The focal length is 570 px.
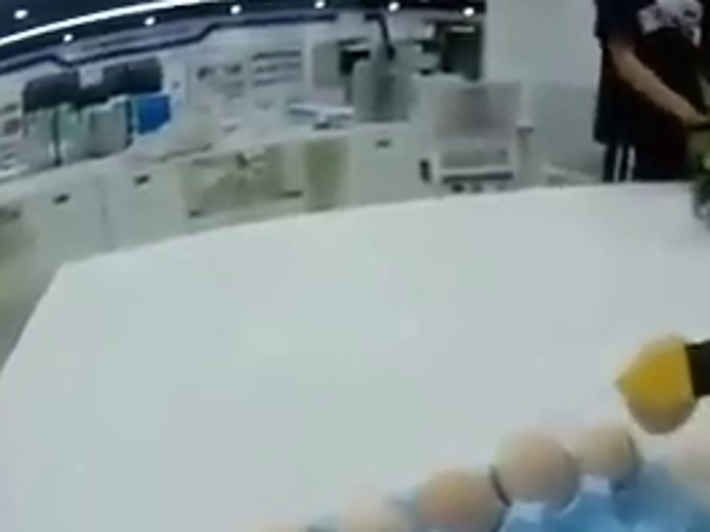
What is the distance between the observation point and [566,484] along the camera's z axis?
28.2cm

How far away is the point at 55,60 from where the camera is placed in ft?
18.398

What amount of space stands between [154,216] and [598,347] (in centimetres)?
240.9

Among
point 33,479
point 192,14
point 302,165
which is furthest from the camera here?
point 192,14

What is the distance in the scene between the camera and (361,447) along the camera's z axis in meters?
0.401

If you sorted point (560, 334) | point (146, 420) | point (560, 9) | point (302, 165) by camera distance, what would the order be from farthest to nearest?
point (560, 9), point (302, 165), point (560, 334), point (146, 420)

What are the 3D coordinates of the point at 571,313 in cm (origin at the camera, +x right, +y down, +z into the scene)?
(23.7, 4.9, 59.6)

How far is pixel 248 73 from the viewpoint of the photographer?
20.623 ft

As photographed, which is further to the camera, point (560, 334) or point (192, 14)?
point (192, 14)

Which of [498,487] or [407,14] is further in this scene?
[407,14]

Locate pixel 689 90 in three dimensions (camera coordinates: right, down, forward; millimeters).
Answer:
(879, -526, 1332)

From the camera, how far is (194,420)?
1.514 feet

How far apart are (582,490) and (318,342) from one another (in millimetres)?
344

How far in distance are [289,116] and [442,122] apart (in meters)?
0.922

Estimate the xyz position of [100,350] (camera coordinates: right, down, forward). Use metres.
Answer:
(-0.302, 0.085, 0.620)

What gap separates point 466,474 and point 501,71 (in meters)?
4.170

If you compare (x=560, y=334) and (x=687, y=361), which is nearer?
(x=687, y=361)

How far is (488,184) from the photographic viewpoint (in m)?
3.028

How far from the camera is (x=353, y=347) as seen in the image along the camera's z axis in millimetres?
558

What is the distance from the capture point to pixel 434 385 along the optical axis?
0.476 metres

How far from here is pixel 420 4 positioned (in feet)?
20.047

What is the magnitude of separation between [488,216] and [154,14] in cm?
611.9

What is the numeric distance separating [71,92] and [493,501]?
6026 mm
